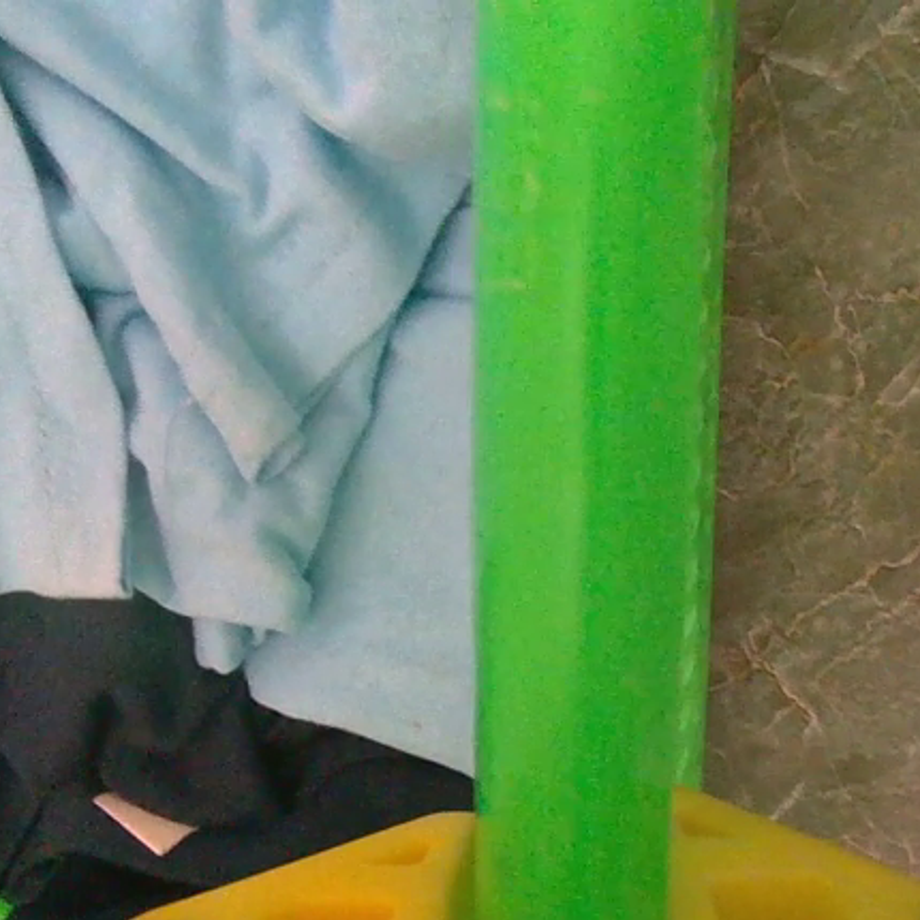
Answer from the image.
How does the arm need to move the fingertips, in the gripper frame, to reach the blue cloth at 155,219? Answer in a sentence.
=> Travel 7 centimeters to the left, 5 centimeters up and 9 centimeters forward.
